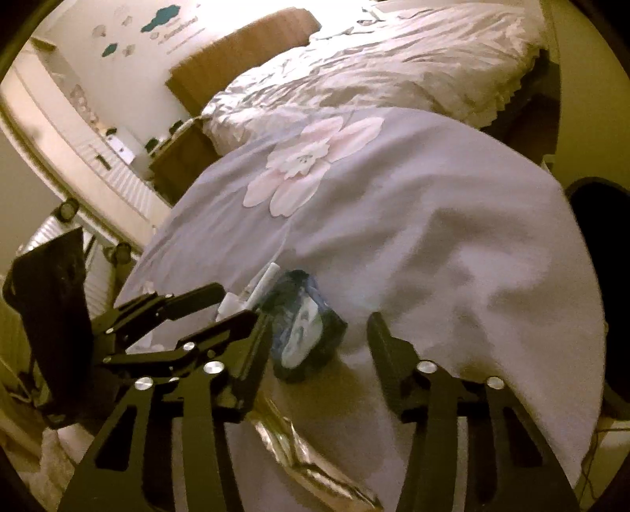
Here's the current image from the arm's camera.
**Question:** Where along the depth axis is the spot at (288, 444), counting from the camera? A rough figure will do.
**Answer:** Estimated at 4 inches.

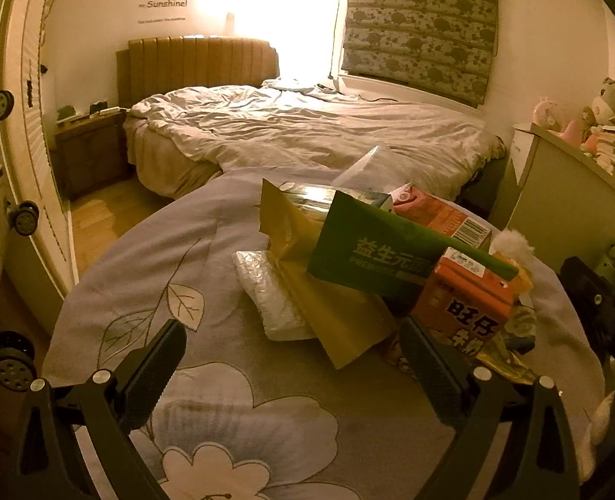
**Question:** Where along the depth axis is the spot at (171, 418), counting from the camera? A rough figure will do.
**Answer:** Estimated at 5 inches.

